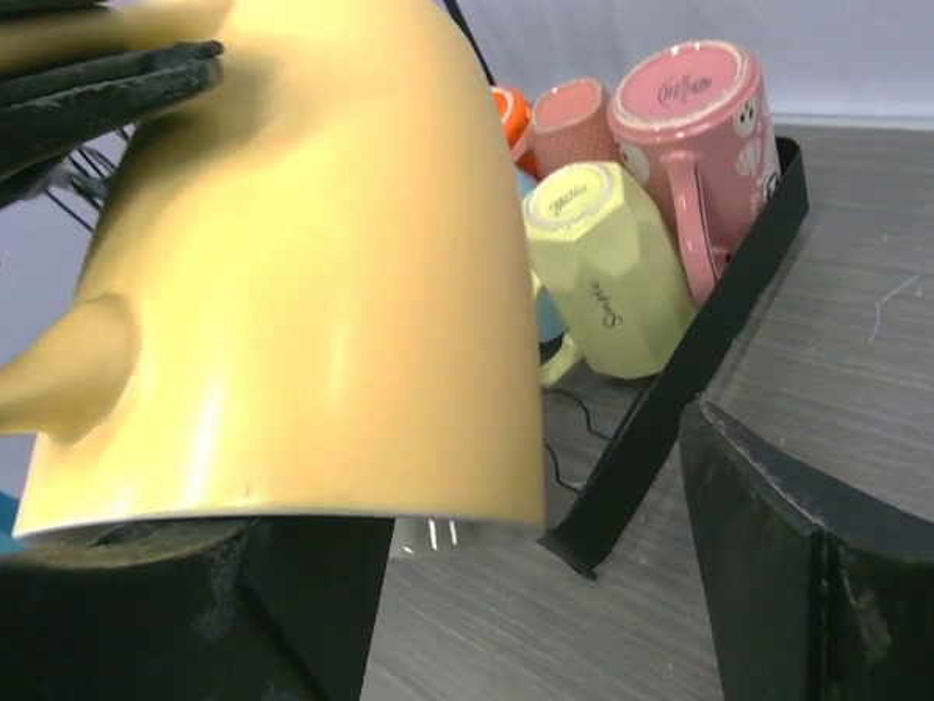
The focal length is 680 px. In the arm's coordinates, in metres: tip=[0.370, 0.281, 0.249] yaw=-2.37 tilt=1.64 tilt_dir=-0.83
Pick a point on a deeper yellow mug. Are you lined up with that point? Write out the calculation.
Deeper yellow mug: at (241, 387)
Where the gripper would land if it went straight down: (539, 415)
Gap right in the image ~ -0.014 m
Gap up in the image ~ -0.038 m, after correcting for the viewing angle (in raw pixels, the point is above the landing spot)
Image right, in the arm's axes = (cos(yaw), sin(yaw)) = (cos(-2.37), sin(-2.37)) = (-0.717, -0.697)
Image up, in the arm's axes = (-sin(yaw), cos(yaw)) = (0.697, -0.717)
Move = gap right * image right + gap up * image up = -0.014 * (-0.717, -0.697) + (-0.038) * (0.697, -0.717) = (-0.016, 0.037) m
Target = tip + move = (0.370, 0.281) + (-0.016, 0.037) = (0.354, 0.318) m
Length of the move = sqrt((-0.016)**2 + 0.037**2) = 0.040 m
Lined up (within 0.02 m)? 0.040 >= 0.02, so no
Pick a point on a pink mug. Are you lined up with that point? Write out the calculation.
Pink mug: at (687, 110)
Where the gripper would land if it went straight down: (539, 415)
Gap right in the image ~ 0.050 m
Gap up in the image ~ 0.237 m
Image right, in the arm's axes = (cos(yaw), sin(yaw)) = (cos(-2.37), sin(-2.37)) = (-0.717, -0.697)
Image up, in the arm's axes = (-sin(yaw), cos(yaw)) = (0.697, -0.717)
Move = gap right * image right + gap up * image up = 0.050 * (-0.717, -0.697) + 0.237 * (0.697, -0.717) = (0.129, -0.205) m
Target = tip + move = (0.370, 0.281) + (0.129, -0.205) = (0.499, 0.076) m
Length of the move = sqrt(0.129**2 + (-0.205)**2) = 0.242 m
Lined up (within 0.02 m)? 0.242 >= 0.02, so no
